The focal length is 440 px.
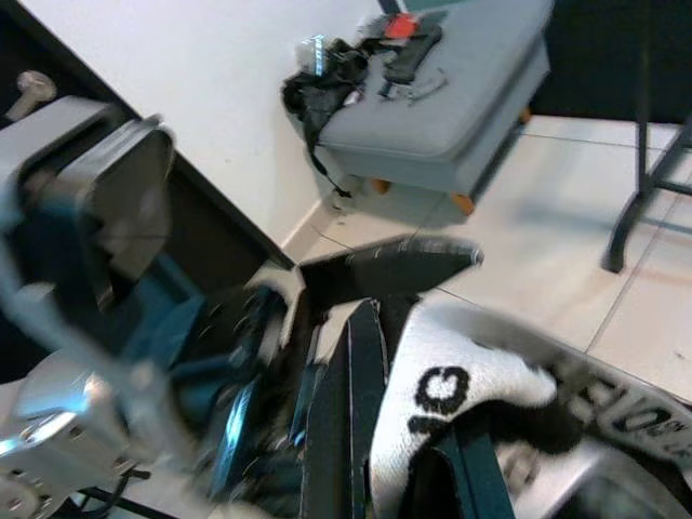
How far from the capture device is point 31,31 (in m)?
0.882

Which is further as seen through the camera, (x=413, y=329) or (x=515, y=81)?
(x=515, y=81)

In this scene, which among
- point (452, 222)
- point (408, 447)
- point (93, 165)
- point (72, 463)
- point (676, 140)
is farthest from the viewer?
point (452, 222)

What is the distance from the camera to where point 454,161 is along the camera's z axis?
3.075 feet

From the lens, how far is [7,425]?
184 mm

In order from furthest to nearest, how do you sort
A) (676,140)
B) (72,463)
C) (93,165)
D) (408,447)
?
(676,140) > (72,463) > (93,165) > (408,447)

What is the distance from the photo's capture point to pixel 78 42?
3.041ft

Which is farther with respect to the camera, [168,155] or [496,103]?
[496,103]

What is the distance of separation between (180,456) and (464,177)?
2.984 feet

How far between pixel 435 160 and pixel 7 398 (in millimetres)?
862

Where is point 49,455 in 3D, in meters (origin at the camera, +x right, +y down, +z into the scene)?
(-0.124, 0.086, 0.182)

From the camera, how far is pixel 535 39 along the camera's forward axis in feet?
3.233

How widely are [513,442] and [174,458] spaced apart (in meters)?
0.138

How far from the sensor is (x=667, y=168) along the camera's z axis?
0.843 m

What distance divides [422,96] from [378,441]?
1051mm

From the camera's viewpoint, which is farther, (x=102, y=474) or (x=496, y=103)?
(x=496, y=103)

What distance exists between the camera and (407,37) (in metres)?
1.139

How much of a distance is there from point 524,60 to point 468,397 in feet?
3.571

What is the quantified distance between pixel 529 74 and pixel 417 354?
1113 mm

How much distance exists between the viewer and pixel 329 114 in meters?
1.163

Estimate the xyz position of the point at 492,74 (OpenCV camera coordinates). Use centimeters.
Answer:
(32.1, -38.3, 95.4)

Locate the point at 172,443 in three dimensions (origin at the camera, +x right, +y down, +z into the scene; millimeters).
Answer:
(-64, 72, 160)

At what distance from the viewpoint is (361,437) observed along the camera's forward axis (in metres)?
0.063
